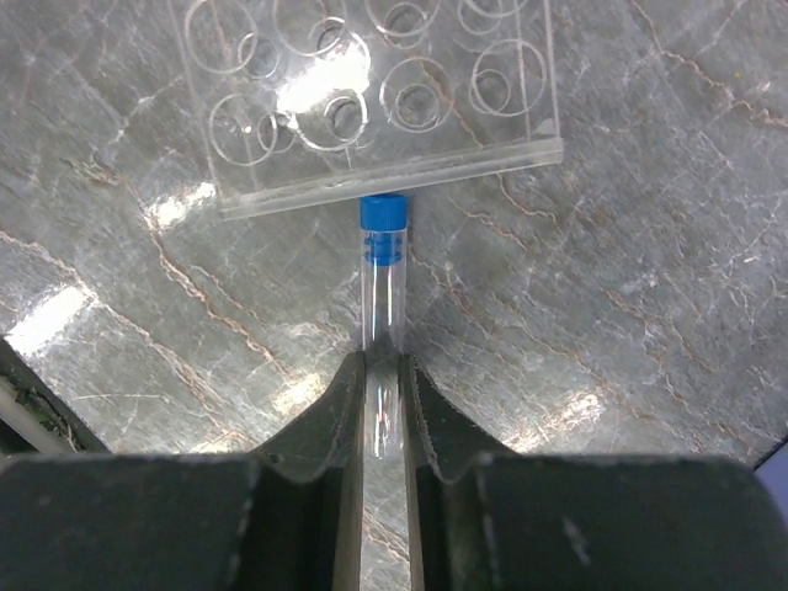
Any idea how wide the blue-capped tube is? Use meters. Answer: 0.013 meters
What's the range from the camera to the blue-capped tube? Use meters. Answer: 0.130 meters
